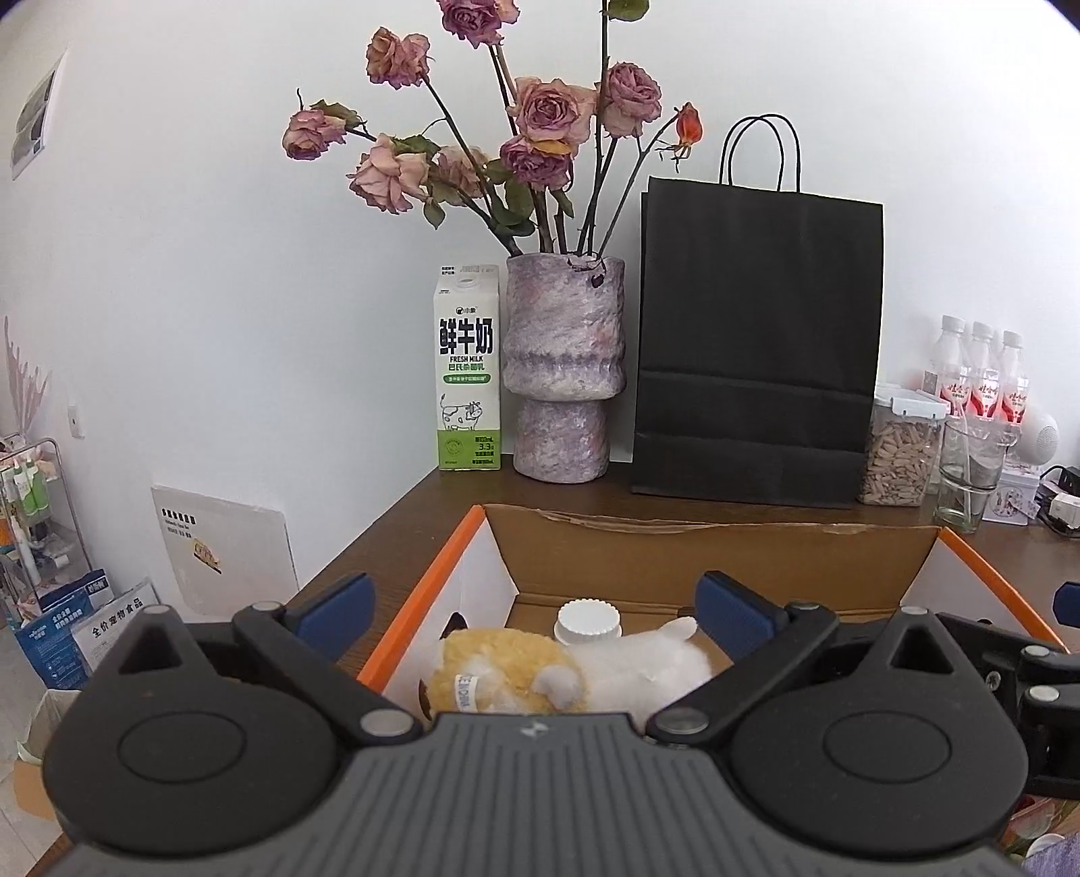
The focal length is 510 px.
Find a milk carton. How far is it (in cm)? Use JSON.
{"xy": [466, 293], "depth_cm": 53.1}
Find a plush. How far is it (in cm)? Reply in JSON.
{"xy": [485, 668], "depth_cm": 14.9}
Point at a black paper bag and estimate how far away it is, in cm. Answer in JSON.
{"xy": [759, 287], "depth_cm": 45.0}
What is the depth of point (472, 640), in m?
0.160
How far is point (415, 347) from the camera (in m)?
0.660
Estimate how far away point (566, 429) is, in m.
0.537
